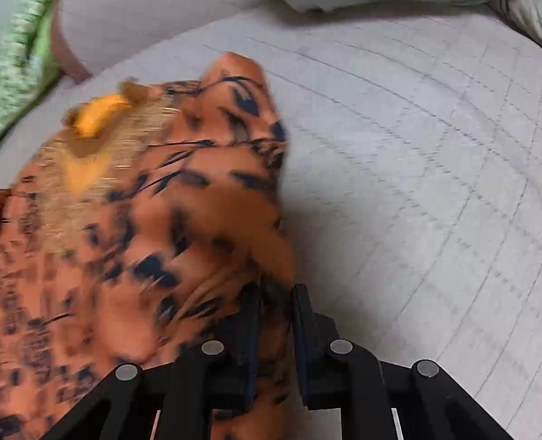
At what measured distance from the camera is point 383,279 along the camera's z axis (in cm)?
14.1

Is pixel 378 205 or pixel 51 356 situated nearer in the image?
pixel 378 205

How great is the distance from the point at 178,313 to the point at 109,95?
11.44 inches

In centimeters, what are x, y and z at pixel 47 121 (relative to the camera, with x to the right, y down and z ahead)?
(-44.7, -19.8, 40.3)

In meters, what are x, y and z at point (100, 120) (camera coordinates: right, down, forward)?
(-0.191, -0.111, 0.259)

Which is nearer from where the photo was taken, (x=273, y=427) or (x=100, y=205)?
(x=273, y=427)

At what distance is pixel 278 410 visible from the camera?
0.394 feet

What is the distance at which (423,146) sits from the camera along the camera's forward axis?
0.523 feet

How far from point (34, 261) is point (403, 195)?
36.8cm

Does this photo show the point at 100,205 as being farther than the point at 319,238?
Yes

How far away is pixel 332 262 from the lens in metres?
0.154

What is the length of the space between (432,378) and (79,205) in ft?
1.014

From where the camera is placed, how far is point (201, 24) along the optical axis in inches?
13.31

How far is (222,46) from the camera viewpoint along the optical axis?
28.5 cm

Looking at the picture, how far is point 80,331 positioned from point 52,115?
0.470m

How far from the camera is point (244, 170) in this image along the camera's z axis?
13.2 centimetres

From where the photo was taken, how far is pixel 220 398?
6.4 centimetres

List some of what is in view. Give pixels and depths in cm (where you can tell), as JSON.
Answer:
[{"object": "garment", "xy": [95, 245]}, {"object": "green patterned cushion", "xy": [13, 72]}, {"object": "cover", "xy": [451, 172], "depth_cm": 14.7}]
